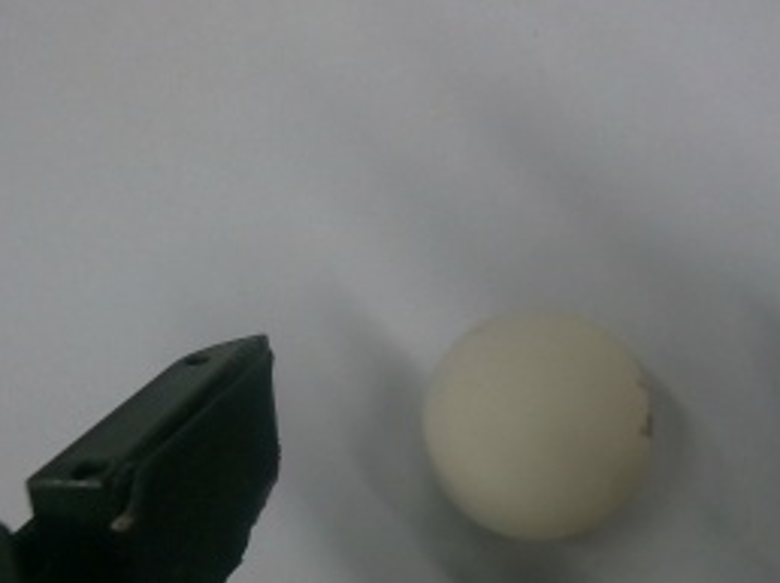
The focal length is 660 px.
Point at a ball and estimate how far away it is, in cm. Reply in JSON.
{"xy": [539, 424], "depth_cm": 10.4}
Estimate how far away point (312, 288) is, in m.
0.146
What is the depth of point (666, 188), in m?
0.152
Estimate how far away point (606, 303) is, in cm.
14.5
